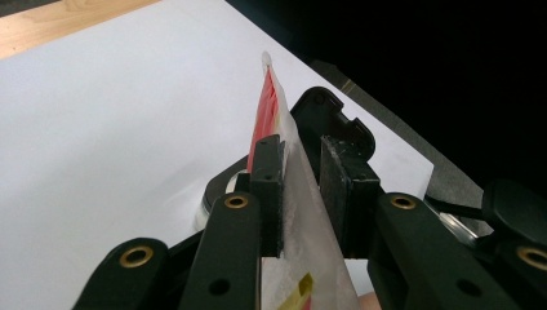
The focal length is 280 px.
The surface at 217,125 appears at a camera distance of 14.0 in.
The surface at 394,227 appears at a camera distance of 2.6 in.
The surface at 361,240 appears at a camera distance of 3.2 in.
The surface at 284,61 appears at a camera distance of 18.1 in.
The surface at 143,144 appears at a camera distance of 12.3 in.
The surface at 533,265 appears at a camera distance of 2.4 in.
